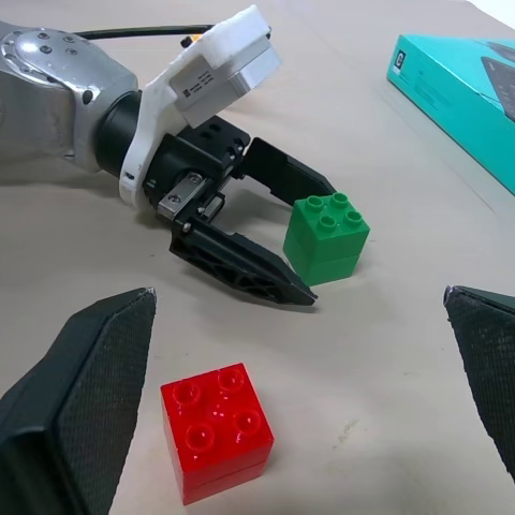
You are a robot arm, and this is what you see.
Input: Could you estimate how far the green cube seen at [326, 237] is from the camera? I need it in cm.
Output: 20.1 cm
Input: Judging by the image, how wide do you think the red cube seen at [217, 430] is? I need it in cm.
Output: 3.1 cm
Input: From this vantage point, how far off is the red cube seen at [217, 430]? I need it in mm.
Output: 129 mm
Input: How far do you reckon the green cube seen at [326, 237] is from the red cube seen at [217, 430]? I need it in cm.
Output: 10.5 cm
